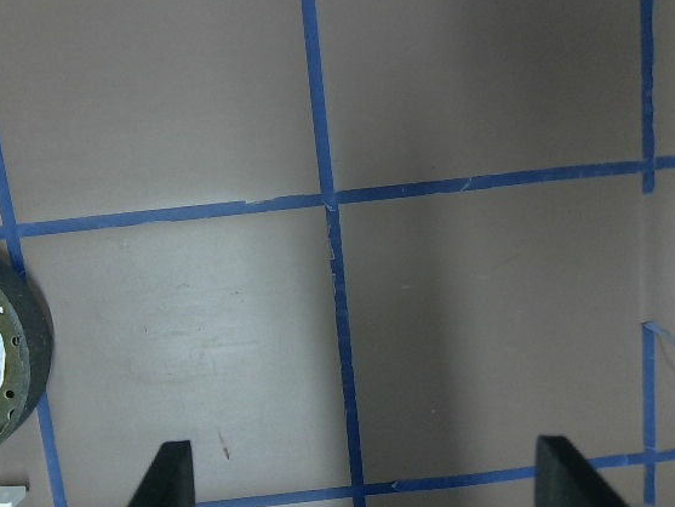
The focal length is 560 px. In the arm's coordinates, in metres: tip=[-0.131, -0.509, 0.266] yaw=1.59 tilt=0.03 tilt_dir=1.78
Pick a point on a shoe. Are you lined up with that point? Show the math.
Shoe: at (3, 362)
Spot straight below the gripper: (325, 284)
Gap right in the image ≈ -0.245 m
Gap up in the image ≈ -0.051 m
Image right, in the arm's axes = (cos(yaw), sin(yaw)) = (cos(1.59), sin(1.59)) = (-0.019, 1.000)
Image up, in the arm's axes = (-sin(yaw), cos(yaw)) = (-1.000, -0.019)
Move = gap right × image right + gap up × image up = -0.245 × (-0.019, 1.000) + (-0.051) × (-1.000, -0.019) = (0.056, -0.244) m
New position = tip + move = (-0.131, -0.509) + (0.056, -0.244) = (-0.075, -0.753) m
Distance to move = √(0.056² + (-0.244)²) = 0.250 m
Lined up (within 0.02 m)? 0.250 ≥ 0.02, so no
